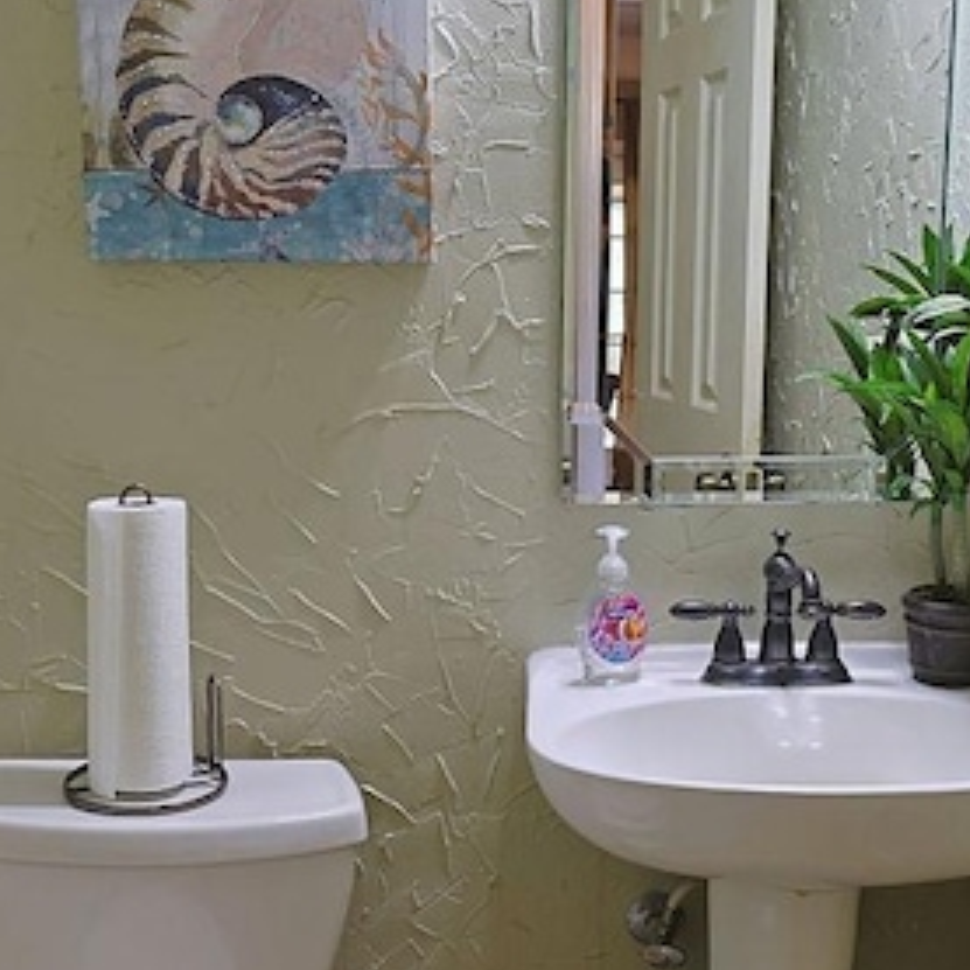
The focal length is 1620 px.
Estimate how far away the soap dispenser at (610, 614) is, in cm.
163.9
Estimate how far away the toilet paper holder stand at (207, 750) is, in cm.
155.3
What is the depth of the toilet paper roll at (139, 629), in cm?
150.2
